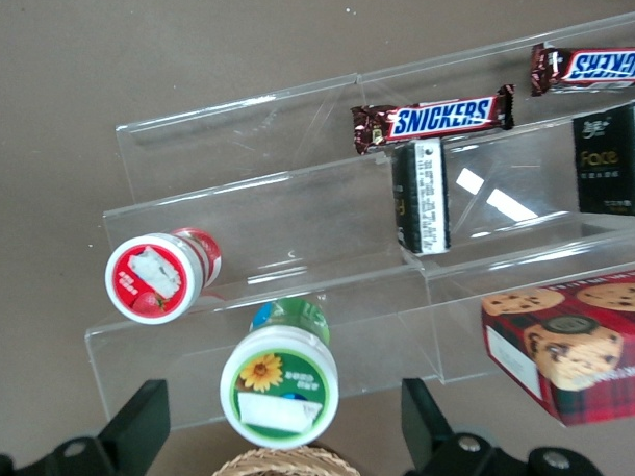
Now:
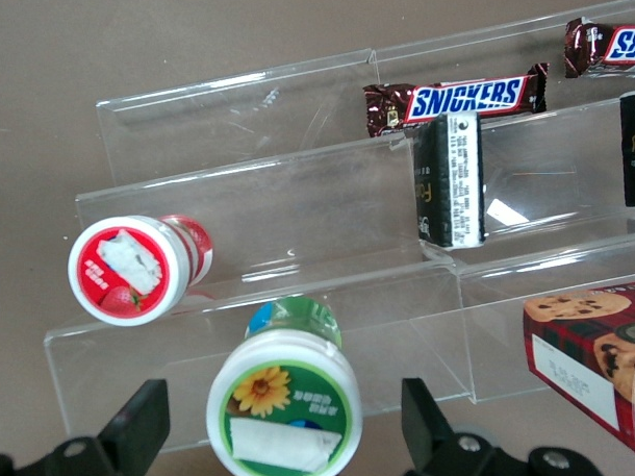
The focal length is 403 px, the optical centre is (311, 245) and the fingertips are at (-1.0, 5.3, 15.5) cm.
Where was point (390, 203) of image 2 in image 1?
[374, 213]
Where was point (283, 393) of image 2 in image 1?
[277, 374]
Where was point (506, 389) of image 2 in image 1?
[470, 371]
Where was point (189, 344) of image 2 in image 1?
[204, 337]
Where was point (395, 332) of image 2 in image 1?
[374, 326]
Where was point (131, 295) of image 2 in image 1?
[156, 299]
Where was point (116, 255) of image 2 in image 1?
[143, 267]
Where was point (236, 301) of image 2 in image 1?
[242, 301]
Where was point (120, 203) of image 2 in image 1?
[140, 218]
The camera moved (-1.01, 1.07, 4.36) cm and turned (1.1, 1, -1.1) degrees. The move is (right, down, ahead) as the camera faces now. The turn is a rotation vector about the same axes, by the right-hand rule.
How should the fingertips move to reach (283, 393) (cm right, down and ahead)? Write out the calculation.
In image 1: (277, 374)
Lens distortion: small
Corrected for the turn = (277, 374) rotated by (-1.1, -1, 1.1) degrees = (267, 382)
Disparity in x = 267 − 283 = -16 px
Pixels from centre = 267 − 311 = -44 px
Depth = (focal length × move right − pixels from centre × move ahead) ÷ disparity = (403 × (-1.01) − (-44) × 4.36) ÷ (-16) = (-407.03 − (-191.84)) ÷ (-16) = -215.19 ÷ (-16) = 13.4 cm
Right of the camera = (x − centre x) × depth ÷ focal length = (283 − 311) × 13.4 ÷ 403 = -0.9 cm
Down from the camera = (y − centre y) × depth ÷ focal length = (393 − 245) × 13.4 ÷ 403 = 4.9 cm
From the fingertips = (right, down, depth) − fingertips = (-0.9, 4.9, 13.4) − (-1.0, 5.3, 15.5) = (0.1, -0.4, -2.1) cm
If I closed now, would that point be between the fingertips? yes
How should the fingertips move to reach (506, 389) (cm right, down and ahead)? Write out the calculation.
In image 1: (470, 371)
Lens distortion: small
Corrected for the turn = (470, 371) rotated by (-1.1, -1, 1.1) degrees = (460, 382)
Disparity in x = 460 − 506 = -46 px
Pixels from centre = 460 − 311 = 149 px
Depth = (focal length × move right − pixels from centre × move ahead) ÷ disparity = (403 × (-1.01) − 149 × 4.36) ÷ (-46) = (-407.03 − 649.64) ÷ (-46) = -1056.67 ÷ (-46) = 23.0 cm
Right of the camera = (x − centre x) × depth ÷ focal length = (506 − 311) × 23.0 ÷ 403 = 11.1 cm
Down from the camera = (y − centre y) × depth ÷ focal length = (389 − 245) × 23.0 ÷ 403 = 8.2 cm
From the fingertips = (right, down, depth) − fingertips = (11.1, 8.2, 23.0) − (-1.0, 5.3, 15.5) = (12.1, 2.9, 7.5) cm
If I closed now, would that point be between the fingertips? no
